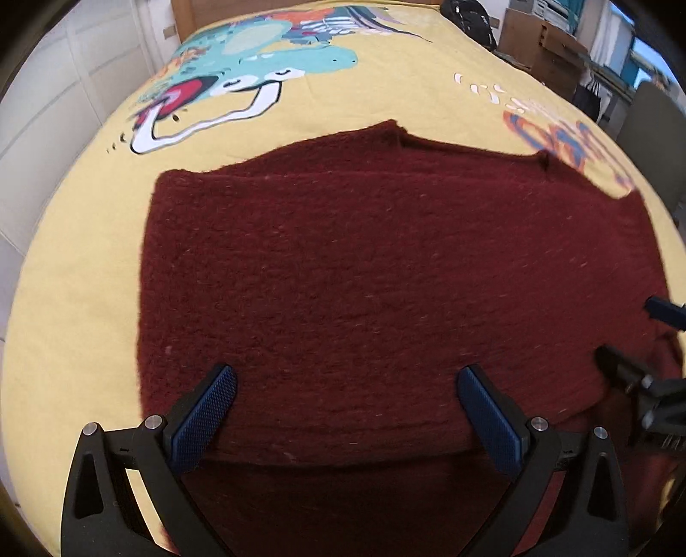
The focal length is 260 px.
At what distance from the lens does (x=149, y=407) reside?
0.095 m

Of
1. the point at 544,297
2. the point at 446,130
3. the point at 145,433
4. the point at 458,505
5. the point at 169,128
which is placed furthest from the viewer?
the point at 169,128

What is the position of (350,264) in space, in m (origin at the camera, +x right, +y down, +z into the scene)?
(0.001, -0.012, 0.124)

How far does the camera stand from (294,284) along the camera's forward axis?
11.9 centimetres

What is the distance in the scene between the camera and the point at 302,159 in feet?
0.520

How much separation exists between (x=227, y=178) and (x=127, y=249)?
0.113 m

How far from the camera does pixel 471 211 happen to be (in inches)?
5.54

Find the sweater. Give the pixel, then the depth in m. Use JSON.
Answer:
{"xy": [386, 274], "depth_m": 0.122}

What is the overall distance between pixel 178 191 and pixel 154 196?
0.024 m

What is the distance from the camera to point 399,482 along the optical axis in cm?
8.8

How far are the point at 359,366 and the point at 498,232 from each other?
4.33 inches

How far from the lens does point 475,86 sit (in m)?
0.298

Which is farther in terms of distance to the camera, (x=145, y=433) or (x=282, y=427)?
(x=282, y=427)

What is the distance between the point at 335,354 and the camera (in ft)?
0.354

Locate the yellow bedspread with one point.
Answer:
(81, 239)

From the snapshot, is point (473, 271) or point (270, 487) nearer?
point (270, 487)

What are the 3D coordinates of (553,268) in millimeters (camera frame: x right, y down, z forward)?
(126, -14, 127)

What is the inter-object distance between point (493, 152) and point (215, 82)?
462mm

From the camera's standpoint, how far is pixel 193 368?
0.337 ft
